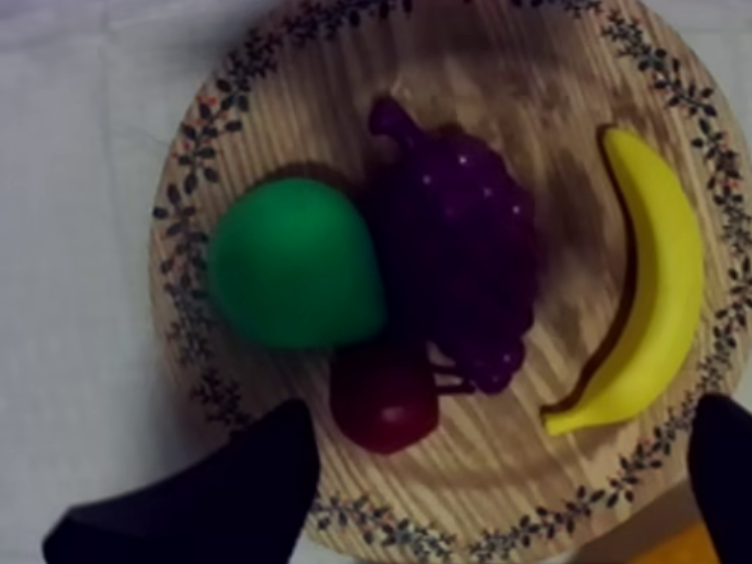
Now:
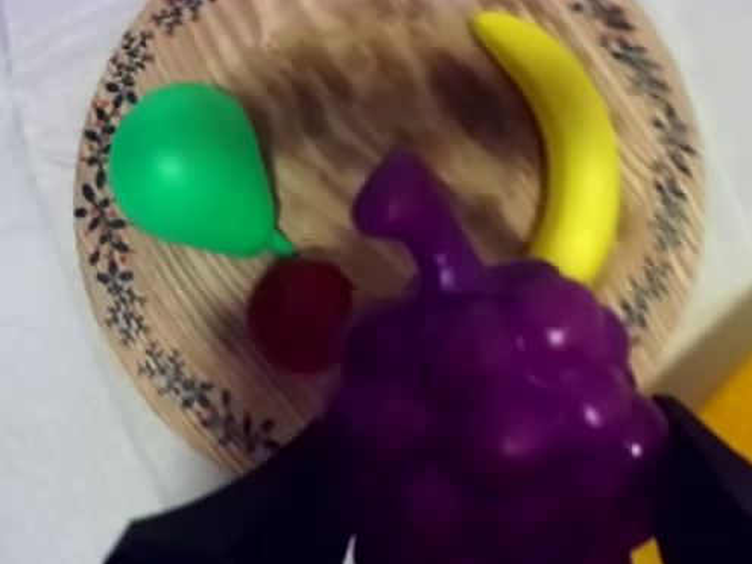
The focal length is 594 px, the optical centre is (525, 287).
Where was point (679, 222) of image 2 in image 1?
[723, 367]
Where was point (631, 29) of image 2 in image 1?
[736, 177]
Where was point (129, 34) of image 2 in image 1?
[255, 31]
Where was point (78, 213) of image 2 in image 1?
[154, 206]
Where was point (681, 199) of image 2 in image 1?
[731, 347]
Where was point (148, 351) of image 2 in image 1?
[200, 370]
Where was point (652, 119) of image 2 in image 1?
[730, 268]
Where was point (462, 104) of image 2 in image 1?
[571, 210]
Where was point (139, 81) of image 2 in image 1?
[253, 84]
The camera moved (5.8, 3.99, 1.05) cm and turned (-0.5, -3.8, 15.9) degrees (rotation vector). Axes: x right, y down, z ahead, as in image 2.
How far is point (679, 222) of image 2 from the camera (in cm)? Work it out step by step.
In image 1: (723, 367)
Lens distortion: too large to triangulate
Depth by eye ≈ 29.2 cm
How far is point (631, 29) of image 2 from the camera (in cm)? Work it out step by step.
In image 1: (736, 177)
Lens distortion: too large to triangulate
Depth by eye ≈ 27.9 cm
